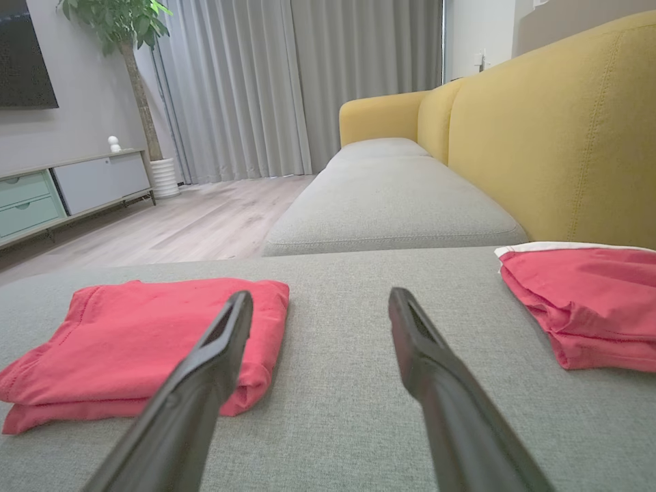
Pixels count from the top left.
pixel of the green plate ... not in the image
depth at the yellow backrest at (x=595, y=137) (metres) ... 0.546
